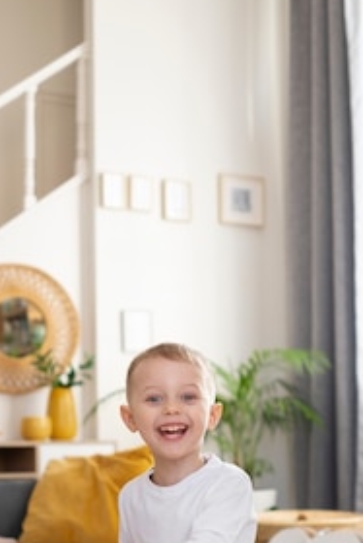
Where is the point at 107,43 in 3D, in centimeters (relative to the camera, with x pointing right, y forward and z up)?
(-36, 583, 111)

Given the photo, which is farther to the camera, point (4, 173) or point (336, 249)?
point (4, 173)

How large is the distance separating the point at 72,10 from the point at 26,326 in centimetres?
228

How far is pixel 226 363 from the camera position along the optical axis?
583cm

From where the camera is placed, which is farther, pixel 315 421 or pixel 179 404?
pixel 315 421

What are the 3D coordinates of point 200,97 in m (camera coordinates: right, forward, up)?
(0.10, 6.00, 0.88)

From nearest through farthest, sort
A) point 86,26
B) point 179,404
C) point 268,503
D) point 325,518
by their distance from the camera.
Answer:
point 179,404 < point 325,518 < point 268,503 < point 86,26

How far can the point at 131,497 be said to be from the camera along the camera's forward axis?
1987mm

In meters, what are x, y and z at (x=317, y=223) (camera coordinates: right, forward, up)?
(0.65, 5.55, 0.23)

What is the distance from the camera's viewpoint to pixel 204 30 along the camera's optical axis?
19.9ft

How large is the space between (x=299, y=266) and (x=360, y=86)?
0.91m

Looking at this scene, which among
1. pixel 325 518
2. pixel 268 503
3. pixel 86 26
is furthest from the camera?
pixel 86 26

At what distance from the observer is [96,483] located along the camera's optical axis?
3.87 m

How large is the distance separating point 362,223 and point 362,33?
0.90 meters

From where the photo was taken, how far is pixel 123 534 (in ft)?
6.52

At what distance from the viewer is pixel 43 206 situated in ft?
18.4

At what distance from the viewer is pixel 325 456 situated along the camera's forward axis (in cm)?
539

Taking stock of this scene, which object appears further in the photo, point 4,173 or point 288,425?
point 4,173

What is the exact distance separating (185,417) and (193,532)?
0.63 feet

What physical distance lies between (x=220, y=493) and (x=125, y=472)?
6.72ft

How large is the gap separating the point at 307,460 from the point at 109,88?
2069 mm

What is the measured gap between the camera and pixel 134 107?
19.1 ft

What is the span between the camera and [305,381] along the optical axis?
569cm
